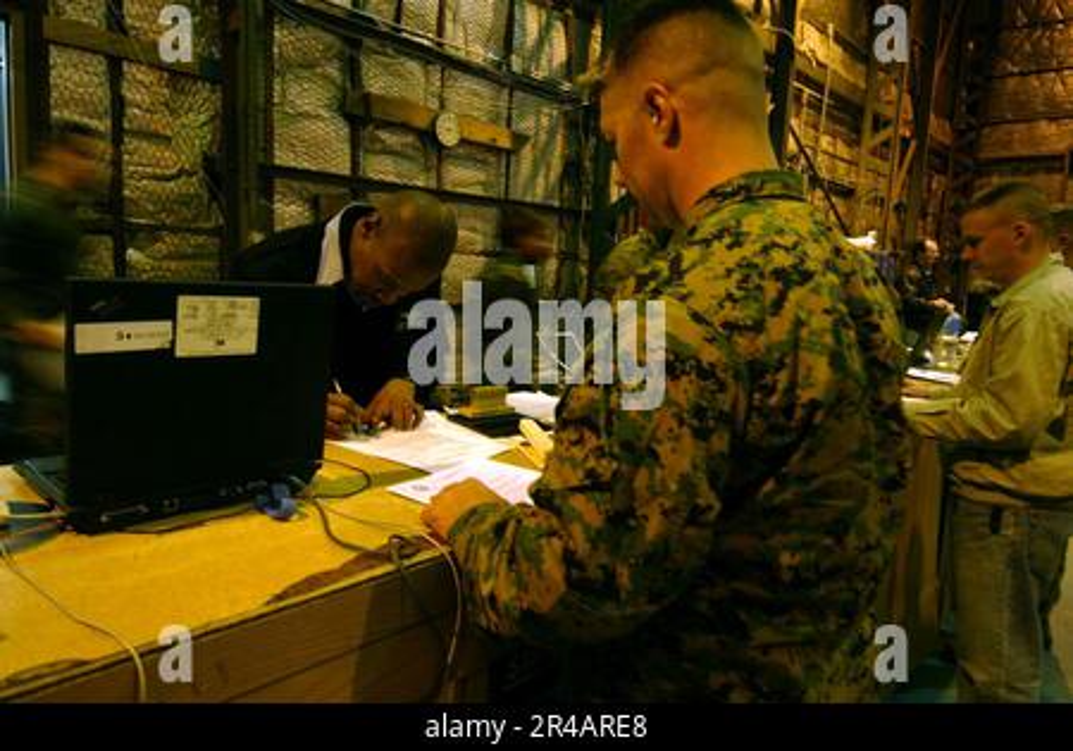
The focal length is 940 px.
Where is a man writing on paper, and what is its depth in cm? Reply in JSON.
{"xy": [366, 296], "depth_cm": 168.4}
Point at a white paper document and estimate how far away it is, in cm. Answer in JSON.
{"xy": [428, 444], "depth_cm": 140.1}
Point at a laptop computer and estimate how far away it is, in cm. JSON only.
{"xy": [187, 396], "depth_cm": 99.6}
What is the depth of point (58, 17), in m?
1.97
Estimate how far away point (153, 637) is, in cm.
83.5
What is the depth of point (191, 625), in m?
0.85
